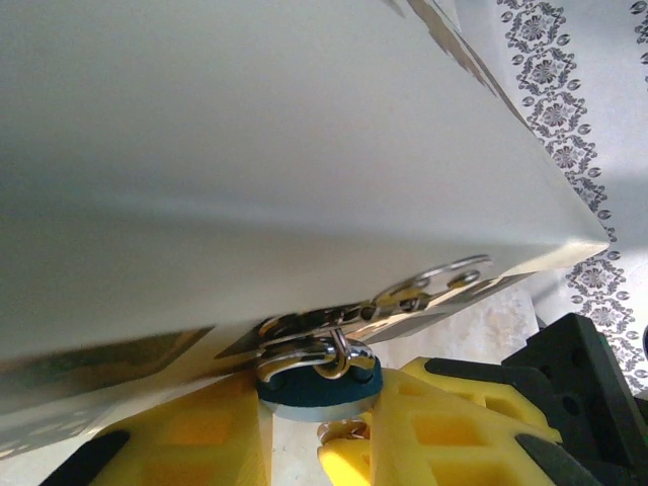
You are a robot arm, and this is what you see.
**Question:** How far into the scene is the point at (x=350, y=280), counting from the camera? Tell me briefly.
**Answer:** That's 6.1 cm.

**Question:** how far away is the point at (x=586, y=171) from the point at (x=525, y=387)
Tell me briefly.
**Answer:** Just about 53.1 cm.

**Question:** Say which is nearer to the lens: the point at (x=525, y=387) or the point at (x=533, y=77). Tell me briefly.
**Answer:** Looks like the point at (x=525, y=387).

